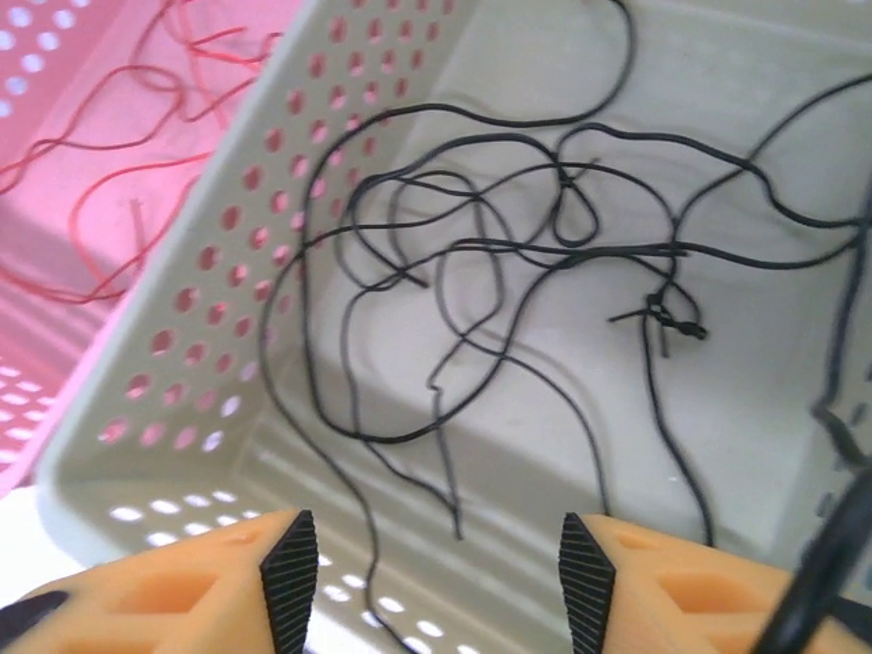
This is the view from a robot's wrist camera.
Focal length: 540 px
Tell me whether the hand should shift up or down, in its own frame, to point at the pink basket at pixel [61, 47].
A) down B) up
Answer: B) up
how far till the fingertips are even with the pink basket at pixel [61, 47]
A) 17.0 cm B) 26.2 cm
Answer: B) 26.2 cm
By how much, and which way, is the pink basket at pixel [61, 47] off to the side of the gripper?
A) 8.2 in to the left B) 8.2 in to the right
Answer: A) 8.2 in to the left
